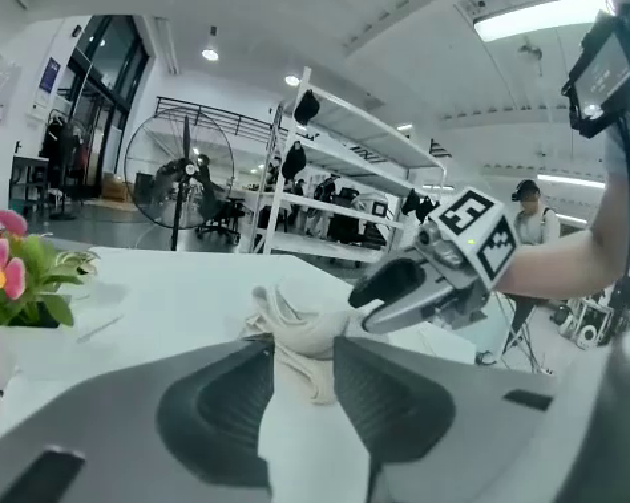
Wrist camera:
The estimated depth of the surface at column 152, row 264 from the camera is 399 millimeters.
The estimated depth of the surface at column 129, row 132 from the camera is 3757 millimeters.
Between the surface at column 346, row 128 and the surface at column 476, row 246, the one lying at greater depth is the surface at column 346, row 128.
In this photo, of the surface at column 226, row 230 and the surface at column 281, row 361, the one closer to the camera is the surface at column 281, row 361.
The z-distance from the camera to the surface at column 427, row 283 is 201 millimeters.
